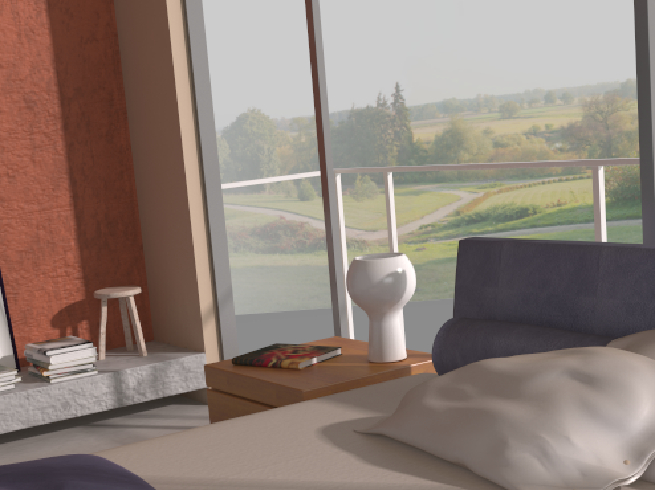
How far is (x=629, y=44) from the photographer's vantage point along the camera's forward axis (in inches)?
863

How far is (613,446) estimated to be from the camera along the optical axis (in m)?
2.44

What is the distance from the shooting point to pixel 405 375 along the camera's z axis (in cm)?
374

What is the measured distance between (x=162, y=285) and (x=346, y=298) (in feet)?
3.21

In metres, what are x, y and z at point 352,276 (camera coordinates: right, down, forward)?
(0.08, 0.10, 3.77)

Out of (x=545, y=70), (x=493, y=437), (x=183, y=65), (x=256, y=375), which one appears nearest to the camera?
(x=493, y=437)

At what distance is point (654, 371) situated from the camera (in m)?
2.55

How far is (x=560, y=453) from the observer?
7.97 ft

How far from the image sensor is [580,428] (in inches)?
97.1

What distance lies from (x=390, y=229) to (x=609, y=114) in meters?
17.0

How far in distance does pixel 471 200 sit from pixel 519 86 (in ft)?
7.25

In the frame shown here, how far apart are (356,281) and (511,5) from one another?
62.5 feet

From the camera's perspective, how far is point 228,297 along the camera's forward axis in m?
5.83

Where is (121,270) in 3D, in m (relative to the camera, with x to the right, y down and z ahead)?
(-1.09, 0.13, 6.15)

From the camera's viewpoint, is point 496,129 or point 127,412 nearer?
point 127,412

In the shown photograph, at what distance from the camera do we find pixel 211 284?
5797mm

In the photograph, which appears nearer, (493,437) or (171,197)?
(493,437)

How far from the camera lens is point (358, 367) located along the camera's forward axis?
3.77 m

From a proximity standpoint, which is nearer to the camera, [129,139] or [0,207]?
[0,207]

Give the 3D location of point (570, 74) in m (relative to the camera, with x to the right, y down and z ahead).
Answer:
(4.34, -3.03, 22.06)

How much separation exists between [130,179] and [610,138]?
17.2 m

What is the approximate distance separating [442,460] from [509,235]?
65.8 ft

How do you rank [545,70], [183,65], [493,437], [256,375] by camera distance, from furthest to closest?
[545,70], [183,65], [256,375], [493,437]
